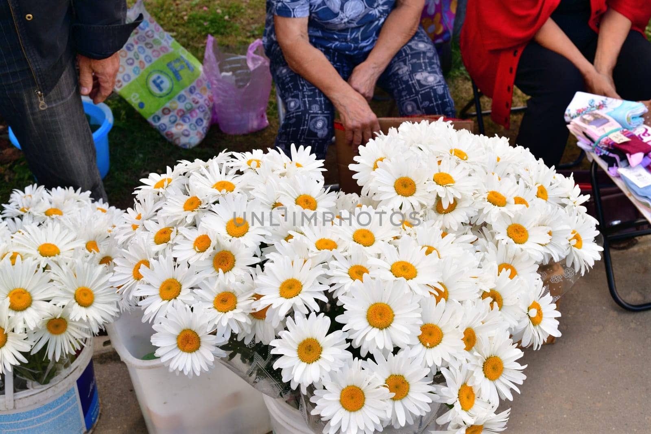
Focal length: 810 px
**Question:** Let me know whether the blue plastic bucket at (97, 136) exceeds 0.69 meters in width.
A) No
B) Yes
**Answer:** A)

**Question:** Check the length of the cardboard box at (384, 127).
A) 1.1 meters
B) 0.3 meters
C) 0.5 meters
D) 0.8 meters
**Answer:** B)

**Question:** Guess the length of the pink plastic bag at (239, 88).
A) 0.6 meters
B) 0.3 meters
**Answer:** B)

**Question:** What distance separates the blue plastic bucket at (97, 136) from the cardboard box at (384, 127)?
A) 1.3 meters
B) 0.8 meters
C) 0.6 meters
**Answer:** B)

